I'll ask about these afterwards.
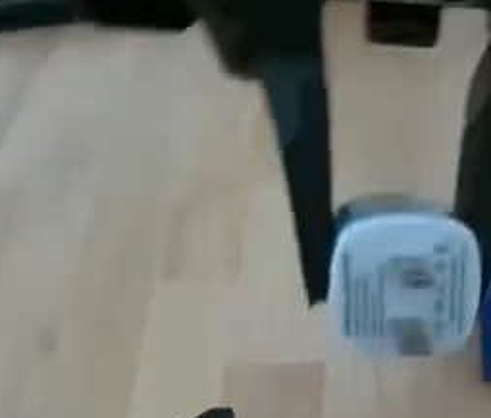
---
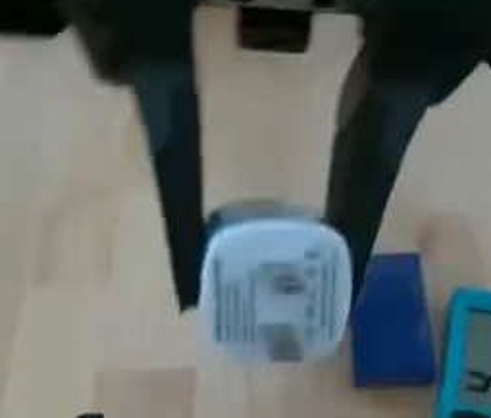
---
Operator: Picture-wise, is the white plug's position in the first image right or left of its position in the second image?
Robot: right
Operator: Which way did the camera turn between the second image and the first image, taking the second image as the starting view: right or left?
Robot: left
